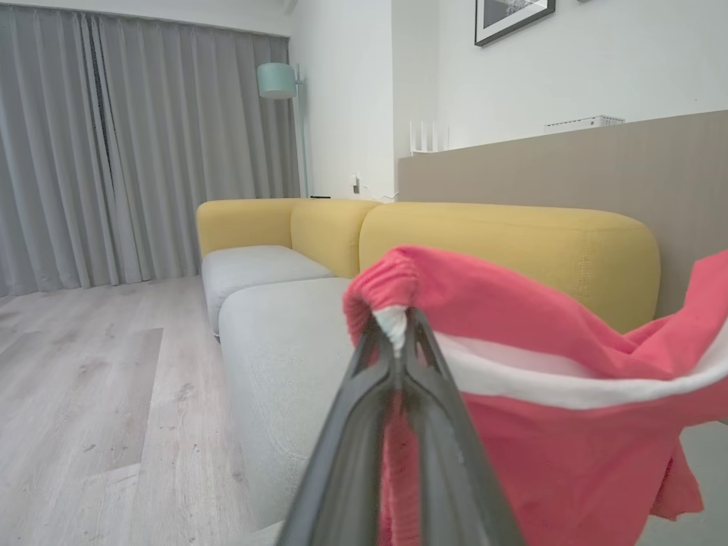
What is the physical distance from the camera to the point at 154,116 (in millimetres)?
3142

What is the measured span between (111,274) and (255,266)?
1.963 meters

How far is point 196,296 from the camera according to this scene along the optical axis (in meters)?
2.728

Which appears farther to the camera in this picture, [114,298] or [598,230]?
[114,298]

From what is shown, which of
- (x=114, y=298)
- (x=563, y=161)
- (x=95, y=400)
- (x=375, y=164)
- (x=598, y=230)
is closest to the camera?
(x=598, y=230)

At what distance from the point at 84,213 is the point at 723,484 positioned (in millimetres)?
3806

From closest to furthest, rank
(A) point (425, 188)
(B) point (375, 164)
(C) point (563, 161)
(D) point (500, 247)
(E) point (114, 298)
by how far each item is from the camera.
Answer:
(D) point (500, 247)
(C) point (563, 161)
(A) point (425, 188)
(B) point (375, 164)
(E) point (114, 298)

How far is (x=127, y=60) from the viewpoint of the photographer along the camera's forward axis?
3.018 metres

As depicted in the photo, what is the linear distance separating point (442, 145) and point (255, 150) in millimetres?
2099

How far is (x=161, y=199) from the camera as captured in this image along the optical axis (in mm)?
3251

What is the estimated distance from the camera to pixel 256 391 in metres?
0.778

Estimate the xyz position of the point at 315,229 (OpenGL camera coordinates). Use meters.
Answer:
(-0.283, 0.254, -2.227)

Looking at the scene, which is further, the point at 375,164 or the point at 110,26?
the point at 110,26

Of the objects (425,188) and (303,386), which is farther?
(425,188)

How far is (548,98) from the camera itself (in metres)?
1.400

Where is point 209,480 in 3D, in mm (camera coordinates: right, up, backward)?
(-408, -550, -978)

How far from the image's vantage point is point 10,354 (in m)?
1.837

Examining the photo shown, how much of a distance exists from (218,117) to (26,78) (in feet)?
4.268

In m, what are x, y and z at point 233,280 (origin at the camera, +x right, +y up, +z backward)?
(-0.585, -0.038, -1.720)

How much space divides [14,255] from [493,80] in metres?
3.527

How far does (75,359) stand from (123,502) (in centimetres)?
112.0

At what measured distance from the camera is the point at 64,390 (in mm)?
1479

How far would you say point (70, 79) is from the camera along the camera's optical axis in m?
2.890
